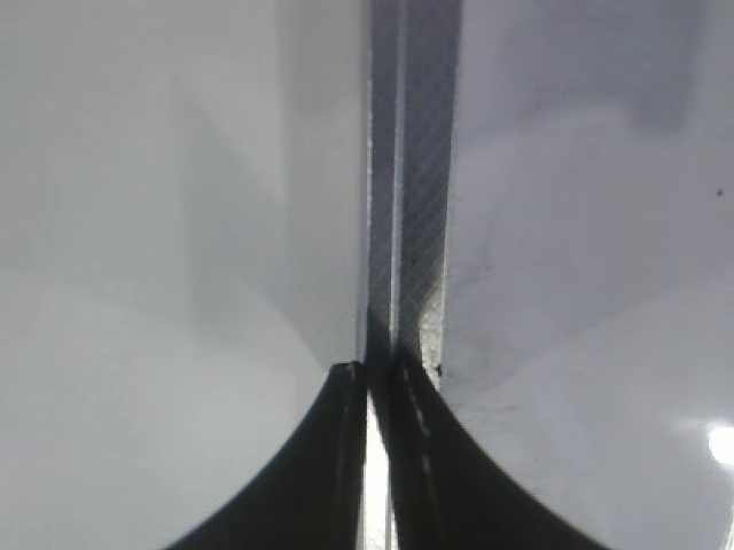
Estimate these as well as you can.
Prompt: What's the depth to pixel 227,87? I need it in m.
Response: 0.106 m.

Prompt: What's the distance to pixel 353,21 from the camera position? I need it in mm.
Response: 100 mm.

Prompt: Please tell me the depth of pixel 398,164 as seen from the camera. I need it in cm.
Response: 10.7 cm.

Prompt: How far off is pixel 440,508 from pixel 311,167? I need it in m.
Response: 0.066 m.

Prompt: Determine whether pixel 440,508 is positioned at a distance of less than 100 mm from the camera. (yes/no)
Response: Yes.

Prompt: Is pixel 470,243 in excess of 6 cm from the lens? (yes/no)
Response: Yes.

